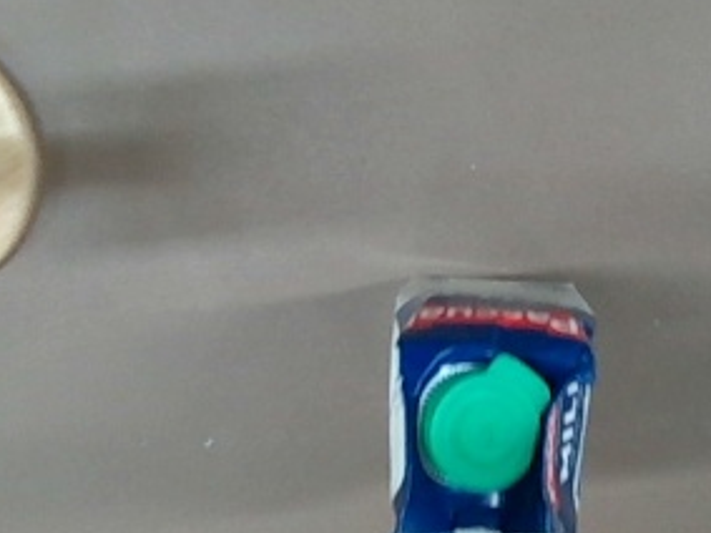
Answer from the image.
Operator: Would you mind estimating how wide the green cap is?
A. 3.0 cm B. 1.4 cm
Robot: A
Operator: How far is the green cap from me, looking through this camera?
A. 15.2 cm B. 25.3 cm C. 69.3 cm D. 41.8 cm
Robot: B
